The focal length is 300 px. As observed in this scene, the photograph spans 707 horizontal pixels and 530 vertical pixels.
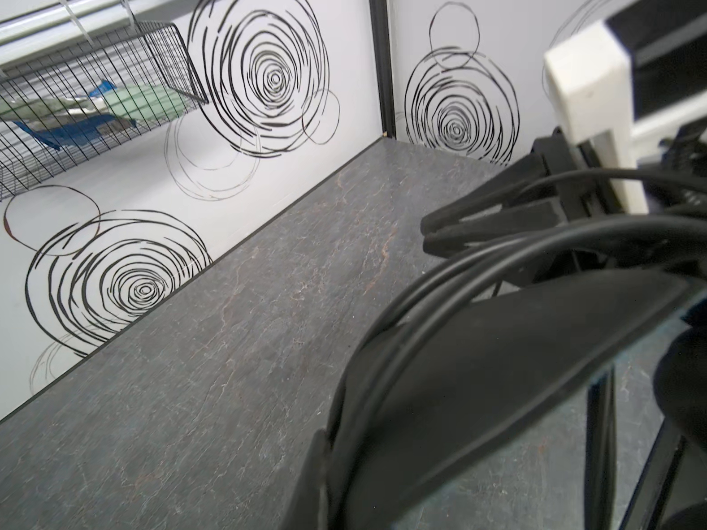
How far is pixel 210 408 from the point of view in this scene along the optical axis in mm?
436

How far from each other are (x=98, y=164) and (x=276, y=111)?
0.357 metres

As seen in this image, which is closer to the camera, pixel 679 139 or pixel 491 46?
pixel 679 139

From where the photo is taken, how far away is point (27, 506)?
1.278 ft

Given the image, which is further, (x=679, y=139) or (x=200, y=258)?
(x=200, y=258)

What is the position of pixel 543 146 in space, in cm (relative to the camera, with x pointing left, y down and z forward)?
(-11.6, -6.8, 19.3)

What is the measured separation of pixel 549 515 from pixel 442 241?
297 millimetres

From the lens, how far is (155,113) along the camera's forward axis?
1.205ft

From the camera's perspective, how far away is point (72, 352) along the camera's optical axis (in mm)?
563

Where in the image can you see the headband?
(492,370)

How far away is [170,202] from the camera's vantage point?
595mm

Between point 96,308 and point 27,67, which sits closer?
point 27,67

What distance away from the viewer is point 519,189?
0.625 ft

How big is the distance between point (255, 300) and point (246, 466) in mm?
263

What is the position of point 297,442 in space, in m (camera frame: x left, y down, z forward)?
(0.074, 0.217, 0.385)

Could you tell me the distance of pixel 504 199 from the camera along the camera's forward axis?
0.643 ft

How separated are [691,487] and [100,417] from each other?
749 mm

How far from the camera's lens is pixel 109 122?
37.9 cm
